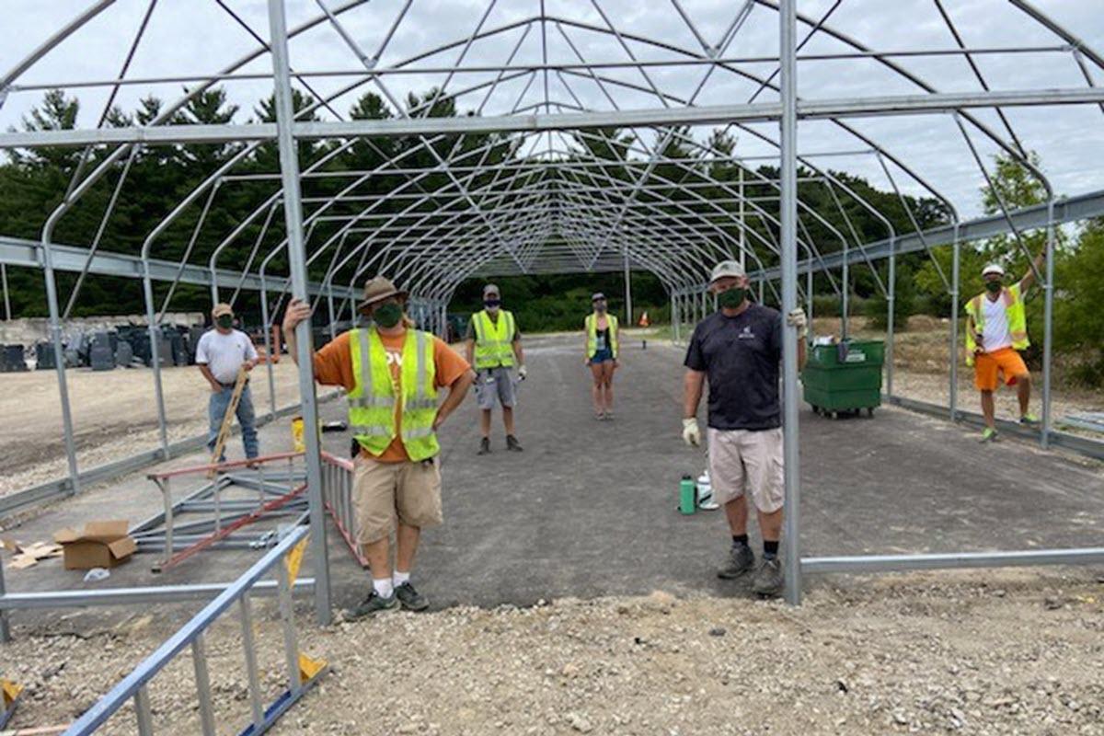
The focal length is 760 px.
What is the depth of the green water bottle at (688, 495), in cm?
635.5
